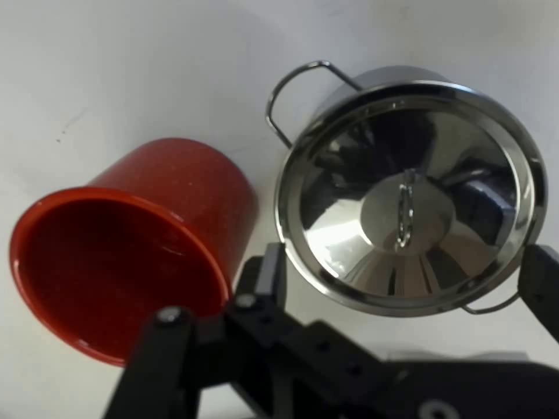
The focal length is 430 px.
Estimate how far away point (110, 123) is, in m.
0.229
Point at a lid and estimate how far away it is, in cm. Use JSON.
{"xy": [412, 188], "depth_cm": 15.9}
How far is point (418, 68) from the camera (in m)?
0.201
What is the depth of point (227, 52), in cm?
20.6
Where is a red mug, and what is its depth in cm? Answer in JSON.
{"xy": [127, 243], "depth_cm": 24.4}
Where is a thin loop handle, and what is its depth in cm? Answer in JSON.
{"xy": [319, 63], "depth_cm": 20.5}
